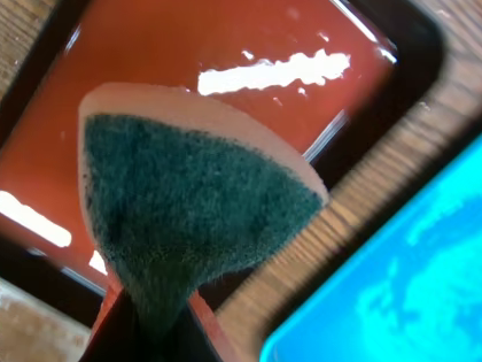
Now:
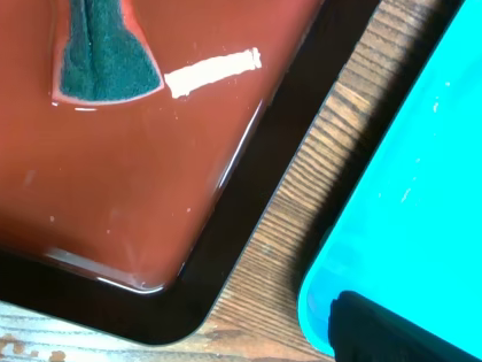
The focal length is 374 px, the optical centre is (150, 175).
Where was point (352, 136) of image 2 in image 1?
[338, 242]
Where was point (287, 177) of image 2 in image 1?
[275, 261]
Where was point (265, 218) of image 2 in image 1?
[252, 285]
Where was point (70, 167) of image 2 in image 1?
hidden
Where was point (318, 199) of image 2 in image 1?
[297, 281]
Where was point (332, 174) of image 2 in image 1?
[313, 265]
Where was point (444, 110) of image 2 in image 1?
[427, 239]
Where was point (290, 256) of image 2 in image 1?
[265, 317]
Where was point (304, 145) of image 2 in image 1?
[294, 240]
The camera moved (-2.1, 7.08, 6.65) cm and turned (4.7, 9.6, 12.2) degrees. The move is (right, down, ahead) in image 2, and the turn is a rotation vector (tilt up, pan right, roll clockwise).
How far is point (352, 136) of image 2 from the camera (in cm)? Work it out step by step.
Match in image 1: (338, 242)
Lens distortion: small
With the camera's turn undone = (338, 242) rotated by (-4.7, -9.6, -12.2) degrees = (279, 235)
Disparity in y = 235 - 136 = 99 px
Pixels from centre = 235 - 175 = 60 px
Depth = (focal length · move down - pixels from centre · move ahead) / disparity = (374 · 7.08 - 60 · 6.65) / 99 = (2647.92 - 399) / 99 = 2248.92 / 99 = 22.7 cm
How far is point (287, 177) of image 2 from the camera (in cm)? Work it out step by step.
Match in image 1: (275, 261)
Lens distortion: small
With the camera's turn undone = (275, 261) rotated by (-4.7, -9.6, -12.2) degrees = (228, 268)
Disparity in y = 268 - 177 = 91 px
Pixels from centre = 268 - 175 = 93 px
Depth = (focal length · move down - pixels from centre · move ahead) / disparity = (374 · 7.08 - 93 · 6.65) / 91 = (2647.92 - 618.45) / 91 = 2029.47 / 91 = 22.3 cm
